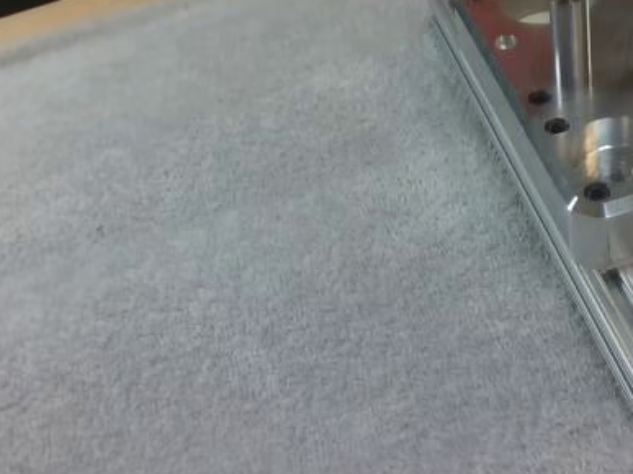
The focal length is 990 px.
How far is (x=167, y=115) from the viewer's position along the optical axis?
1.921ft

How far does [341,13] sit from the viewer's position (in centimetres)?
62.6

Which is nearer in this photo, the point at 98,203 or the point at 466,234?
the point at 466,234

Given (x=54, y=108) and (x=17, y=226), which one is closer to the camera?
(x=17, y=226)

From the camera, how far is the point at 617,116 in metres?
0.41

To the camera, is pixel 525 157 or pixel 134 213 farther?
pixel 134 213

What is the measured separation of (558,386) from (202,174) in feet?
0.77

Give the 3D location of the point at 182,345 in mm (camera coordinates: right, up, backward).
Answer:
(-59, -48, -453)

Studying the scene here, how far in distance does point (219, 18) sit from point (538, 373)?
35.4 centimetres

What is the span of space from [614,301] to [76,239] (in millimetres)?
275

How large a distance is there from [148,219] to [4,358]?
98mm

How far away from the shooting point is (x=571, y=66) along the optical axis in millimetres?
426

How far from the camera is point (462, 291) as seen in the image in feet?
1.44

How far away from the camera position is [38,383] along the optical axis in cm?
45.6

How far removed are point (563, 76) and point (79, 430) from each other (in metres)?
0.26

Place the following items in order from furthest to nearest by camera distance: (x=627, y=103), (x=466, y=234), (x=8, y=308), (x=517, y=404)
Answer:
(x=8, y=308)
(x=466, y=234)
(x=627, y=103)
(x=517, y=404)

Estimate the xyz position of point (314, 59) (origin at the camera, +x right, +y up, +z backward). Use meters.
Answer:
(-0.001, 0.106, -0.596)

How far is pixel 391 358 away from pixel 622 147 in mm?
131

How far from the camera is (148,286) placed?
0.48 meters

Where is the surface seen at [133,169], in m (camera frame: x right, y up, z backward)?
(-0.099, 0.037, -0.555)

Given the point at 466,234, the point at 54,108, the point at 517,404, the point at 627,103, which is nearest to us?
the point at 517,404

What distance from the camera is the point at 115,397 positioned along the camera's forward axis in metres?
0.44

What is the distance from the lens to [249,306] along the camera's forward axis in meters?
0.46
